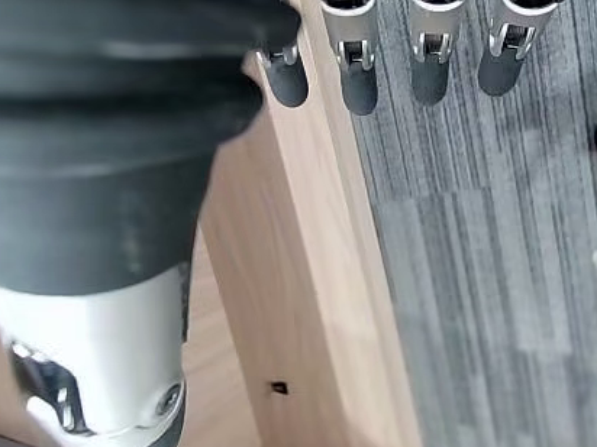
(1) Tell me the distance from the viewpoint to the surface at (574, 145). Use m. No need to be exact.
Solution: ~0.54 metres
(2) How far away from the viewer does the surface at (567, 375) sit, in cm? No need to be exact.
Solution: ~63 centimetres
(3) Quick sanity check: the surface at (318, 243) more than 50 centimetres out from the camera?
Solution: yes
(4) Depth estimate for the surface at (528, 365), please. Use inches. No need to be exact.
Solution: ~26 inches
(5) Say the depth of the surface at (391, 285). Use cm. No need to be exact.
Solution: ~76 centimetres
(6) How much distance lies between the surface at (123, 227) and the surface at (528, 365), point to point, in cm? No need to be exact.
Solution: ~73 centimetres
